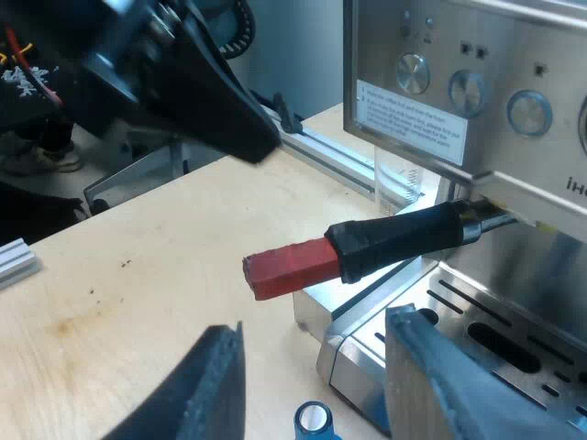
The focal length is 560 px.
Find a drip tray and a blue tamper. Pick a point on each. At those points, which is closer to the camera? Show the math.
Drip tray: at (495, 321), depth ~ 43.1 cm
Blue tamper: at (312, 422), depth ~ 35.7 cm
Compare the depths: 35.7 < 43.1
Answer: blue tamper
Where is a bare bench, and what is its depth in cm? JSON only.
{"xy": [138, 294], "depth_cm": 55.6}
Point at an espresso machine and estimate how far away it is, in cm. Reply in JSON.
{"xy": [431, 82], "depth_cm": 26.6}
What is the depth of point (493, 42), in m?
0.232
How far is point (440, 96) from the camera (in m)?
0.265
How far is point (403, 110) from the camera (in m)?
0.287
